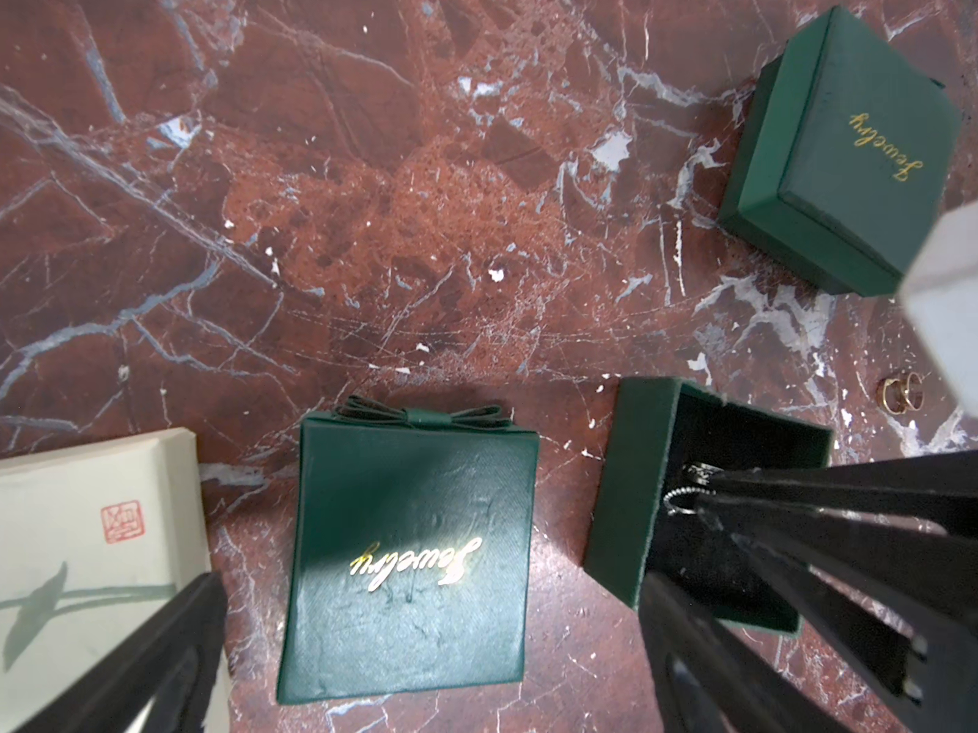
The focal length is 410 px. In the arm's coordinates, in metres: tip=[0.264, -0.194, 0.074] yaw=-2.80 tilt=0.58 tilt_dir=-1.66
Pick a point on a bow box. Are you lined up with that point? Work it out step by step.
Bow box: at (404, 558)
Where the gripper would land: (400, 533)
Gap right in the picture ≈ 0.001 m
Gap up in the picture ≈ -0.008 m
Picture right, in the arm's axes = (cos(yaw), sin(yaw)) = (cos(-2.80), sin(-2.80)) = (-0.942, -0.335)
Picture up, in the arm's axes = (-sin(yaw), cos(yaw)) = (0.335, -0.942)
Move = gap right · picture right + gap up · picture up = 0.001 · (-0.942, -0.335) + (-0.008) · (0.335, -0.942) = (-0.004, 0.007) m
New position = tip + move = (0.264, -0.194) + (-0.004, 0.007) = (0.260, -0.187) m
Length of the move = √((-0.004)² + 0.007²) = 0.008 m
Lined up (within 0.02 m)? 0.008 < 0.02, so yes
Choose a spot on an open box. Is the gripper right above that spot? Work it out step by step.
Open box: at (629, 482)
Where the gripper would land: (400, 533)
Gap right in the picture ≈ 0.093 m
Gap up in the picture ≈ 0.010 m
Picture right, in the arm's axes = (cos(yaw), sin(yaw)) = (cos(-2.80), sin(-2.80)) = (-0.942, -0.335)
Picture up, in the arm's axes = (-sin(yaw), cos(yaw)) = (0.335, -0.942)
Move = gap right · picture right + gap up · picture up = 0.093 · (-0.942, -0.335) + 0.010 · (0.335, -0.942) = (-0.084, -0.041) m
New position = tip + move = (0.264, -0.194) + (-0.084, -0.041) = (0.180, -0.235) m
Length of the move = √((-0.084)² + (-0.041)²) = 0.093 m
Lined up (within 0.02 m)? 0.093 ≥ 0.02, so no
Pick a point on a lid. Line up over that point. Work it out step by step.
Lid: at (842, 146)
Where the gripper would land: (400, 533)
Gap right in the picture ≈ 0.178 m
Gap up in the picture ≈ 0.137 m
Picture right, in the arm's axes = (cos(yaw), sin(yaw)) = (cos(-2.80), sin(-2.80)) = (-0.942, -0.335)
Picture up, in the arm's axes = (-sin(yaw), cos(yaw)) = (0.335, -0.942)
Move = gap right · picture right + gap up · picture up = 0.178 · (-0.942, -0.335) + 0.137 · (0.335, -0.942) = (-0.122, -0.189) m
New position = tip + move = (0.264, -0.194) + (-0.122, -0.189) = (0.142, -0.383) m
Length of the move = √((-0.122)² + (-0.189)²) = 0.225 m
Lined up before the move (within 0.02 m)? 0.225 ≥ 0.02, so no
